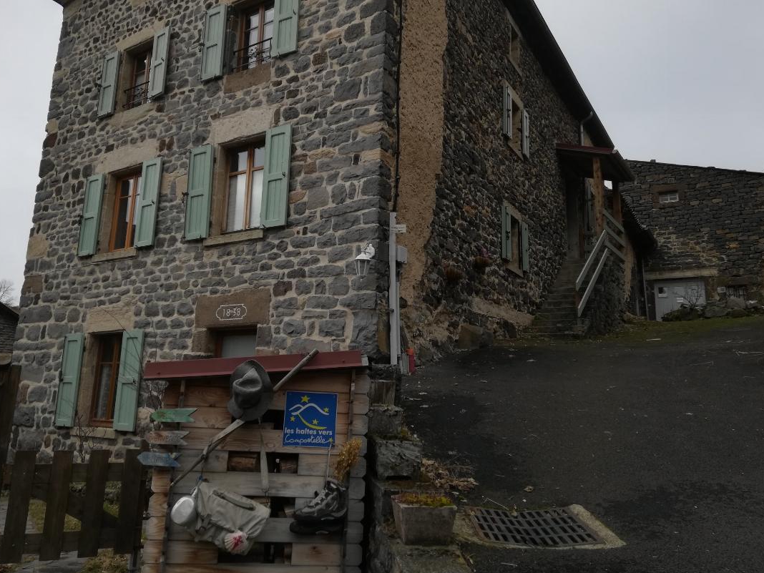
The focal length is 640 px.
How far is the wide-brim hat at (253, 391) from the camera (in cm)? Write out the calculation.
Edge pixels: (251, 359), (251, 421)
True span ≈ 40.2 cm
Span in the image = 421 - 359 = 62 px
Depth = focal length × true span / span in the image = 640 × 40.2 / 62 = 415.0 cm
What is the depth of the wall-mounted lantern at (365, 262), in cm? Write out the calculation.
Edge pixels: (370, 242), (357, 275)
True span ≈ 39.2 cm
Span in the image = √((370 - 357)² + (275 - 242)²) = 35 px
Depth = focal length × true span / span in the image = 640 × 39.2 / 35 = 716.8 cm
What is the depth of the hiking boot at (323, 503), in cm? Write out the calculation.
Edge pixels: (297, 521), (339, 482)
True span ≈ 36.8 cm
Span in the image = √((339 - 297)² + (521 - 482)²) = 57 px
Depth = focal length × true span / span in the image = 640 × 36.8 / 57 = 413.2 cm
